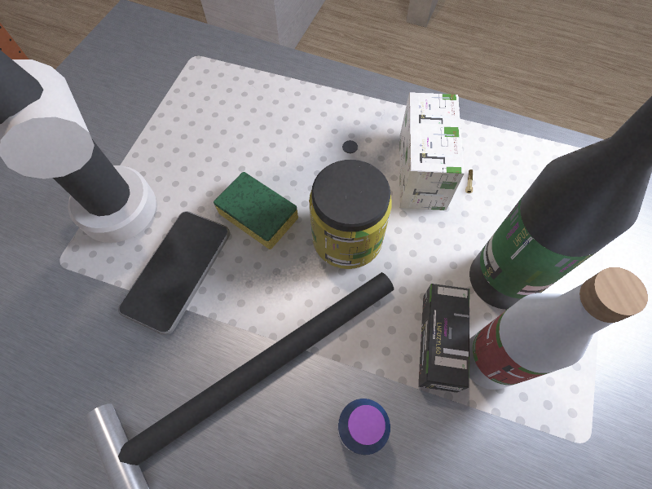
What's the camera's distance to the box seen at 445,339?
=> 42.5 cm
Checking: how far is the bottle seen at 552,328 from the box seen at 445,339?
=> 13.7 cm
Between the coin seen at 350,147 and the surface at 444,120, what's the distance?
=> 13.6 cm
Can you tell how far the surface at 187,185 is from the camera?
=> 56.1 cm
If I'm looking through this camera, how far away is the coin seen at 350,147?
=> 58.1 cm
Say the depth of the surface at 444,120.
=> 49.7 cm
How far away from the viewer does the bottle seen at 552,328 sit?
=> 30.0 cm
